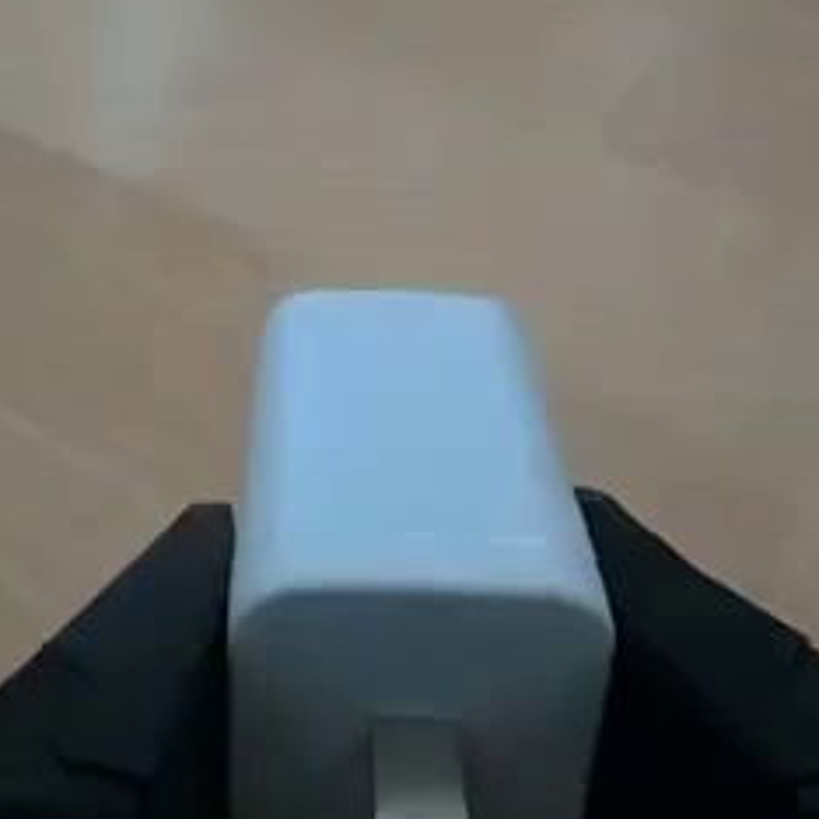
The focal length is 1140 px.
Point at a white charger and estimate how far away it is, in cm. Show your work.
Location: (418, 607)
Edge pixels: (229, 612), (610, 622)
Size in pixels = sqrt((610 - 229)^2 + (622 - 612)^2) = 381 px
Actual size: about 2.5 cm
Depth = focal length * actual size / size in pixels = 1140 * 2.5 / 381 = 7.5 cm
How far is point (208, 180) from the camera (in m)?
0.181
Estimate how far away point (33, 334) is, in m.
0.162
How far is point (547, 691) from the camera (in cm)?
7.4
